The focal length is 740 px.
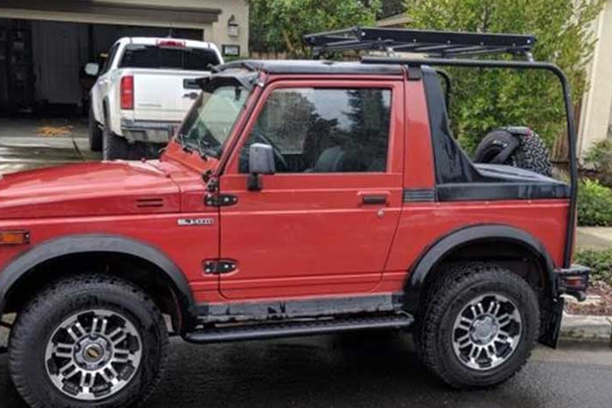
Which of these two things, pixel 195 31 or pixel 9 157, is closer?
pixel 9 157

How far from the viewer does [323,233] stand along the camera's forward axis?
4.32 meters

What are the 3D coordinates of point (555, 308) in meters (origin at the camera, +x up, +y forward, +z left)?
(-0.69, 4.90, -1.63)

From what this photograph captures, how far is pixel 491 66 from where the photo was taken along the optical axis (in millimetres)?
4591

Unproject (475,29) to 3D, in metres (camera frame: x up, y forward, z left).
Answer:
(2.01, 8.67, -1.94)

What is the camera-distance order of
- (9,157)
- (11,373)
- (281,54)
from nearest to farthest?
1. (11,373)
2. (9,157)
3. (281,54)

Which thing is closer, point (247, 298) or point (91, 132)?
point (247, 298)

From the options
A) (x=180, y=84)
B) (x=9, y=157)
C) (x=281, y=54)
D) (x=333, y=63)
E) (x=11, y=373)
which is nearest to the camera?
(x=11, y=373)

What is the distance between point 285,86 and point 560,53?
5.60 meters

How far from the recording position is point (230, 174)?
4.12 m

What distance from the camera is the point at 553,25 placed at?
8.63 metres

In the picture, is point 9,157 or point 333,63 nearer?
point 333,63

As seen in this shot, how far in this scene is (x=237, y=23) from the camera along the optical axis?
16768 mm

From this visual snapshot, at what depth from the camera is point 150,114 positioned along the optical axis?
977 cm

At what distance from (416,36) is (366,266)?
1.45 metres

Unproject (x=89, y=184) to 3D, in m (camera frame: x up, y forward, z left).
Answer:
(0.11, 4.14, 1.22)

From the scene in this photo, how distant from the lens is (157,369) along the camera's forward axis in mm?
4103

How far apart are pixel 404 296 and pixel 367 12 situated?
10885 millimetres

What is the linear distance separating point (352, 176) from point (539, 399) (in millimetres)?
1869

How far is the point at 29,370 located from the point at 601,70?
12.6 meters

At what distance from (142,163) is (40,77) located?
18080mm

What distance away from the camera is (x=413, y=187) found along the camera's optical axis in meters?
4.46

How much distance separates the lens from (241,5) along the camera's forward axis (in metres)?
16.8
